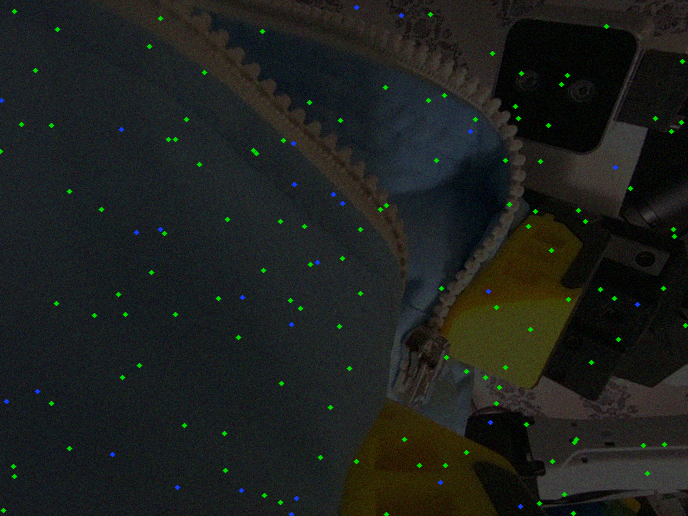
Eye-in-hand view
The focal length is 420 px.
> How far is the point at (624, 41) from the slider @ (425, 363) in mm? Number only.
118
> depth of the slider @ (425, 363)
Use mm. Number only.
113
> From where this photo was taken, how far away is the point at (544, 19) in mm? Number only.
139
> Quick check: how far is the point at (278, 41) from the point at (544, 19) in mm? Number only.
89
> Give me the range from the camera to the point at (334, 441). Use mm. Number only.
61
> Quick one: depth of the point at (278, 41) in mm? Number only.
122
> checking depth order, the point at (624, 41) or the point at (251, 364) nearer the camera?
point at (251, 364)
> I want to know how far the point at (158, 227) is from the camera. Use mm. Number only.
60
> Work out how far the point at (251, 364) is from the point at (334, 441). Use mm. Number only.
16
